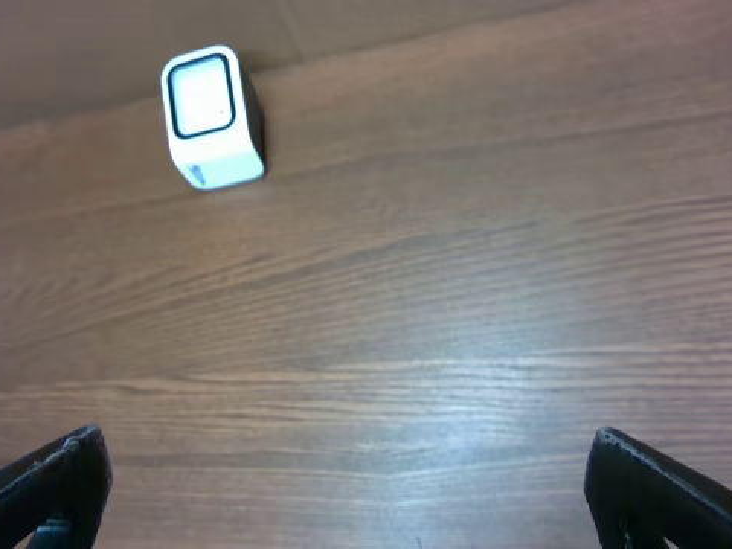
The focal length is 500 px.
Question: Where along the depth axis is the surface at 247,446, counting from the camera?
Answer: around 44 centimetres

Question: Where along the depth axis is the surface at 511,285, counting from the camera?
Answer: around 44 centimetres

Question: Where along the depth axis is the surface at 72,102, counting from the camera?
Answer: around 66 centimetres

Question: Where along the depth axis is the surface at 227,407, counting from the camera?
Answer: around 46 centimetres

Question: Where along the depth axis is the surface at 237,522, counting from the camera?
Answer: around 42 centimetres

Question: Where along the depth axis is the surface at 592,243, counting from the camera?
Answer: around 44 centimetres

